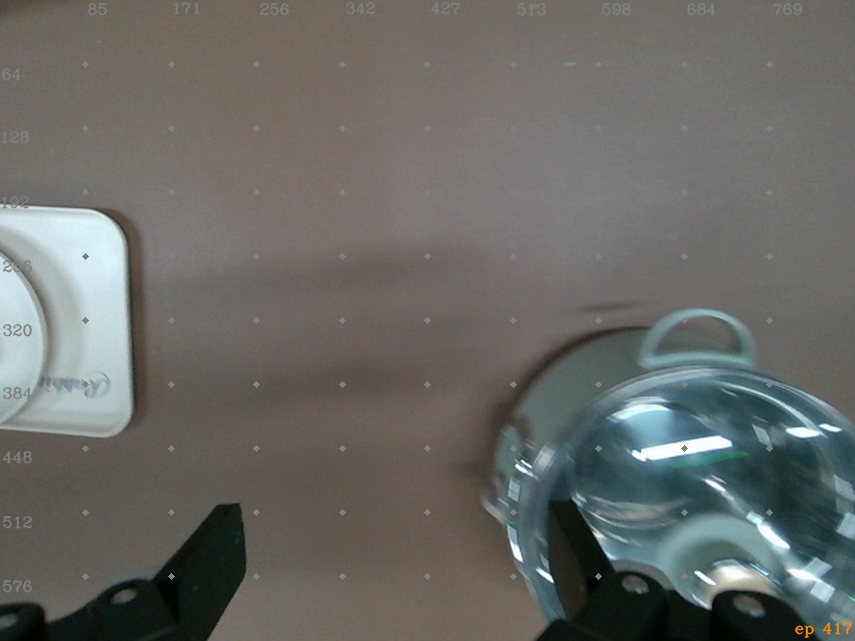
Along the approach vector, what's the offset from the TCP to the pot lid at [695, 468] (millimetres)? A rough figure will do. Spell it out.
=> Two hundred fifty millimetres.
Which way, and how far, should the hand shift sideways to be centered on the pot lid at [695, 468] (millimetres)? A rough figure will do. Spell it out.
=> Right by two hundred thirty-two millimetres.
